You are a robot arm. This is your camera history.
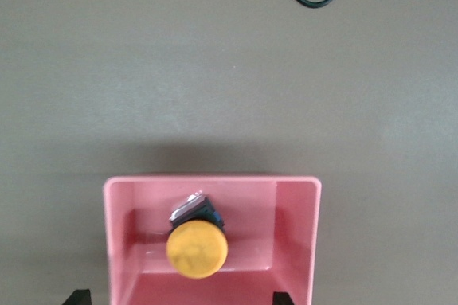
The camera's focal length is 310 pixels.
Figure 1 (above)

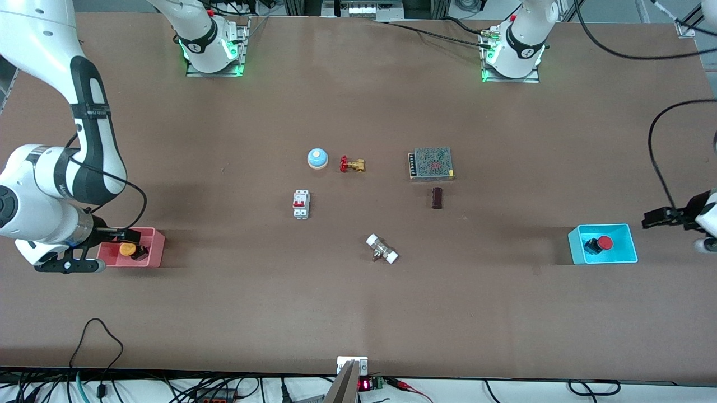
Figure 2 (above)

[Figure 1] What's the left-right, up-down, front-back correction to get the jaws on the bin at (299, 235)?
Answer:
86 mm right, 13 mm up and 80 mm forward
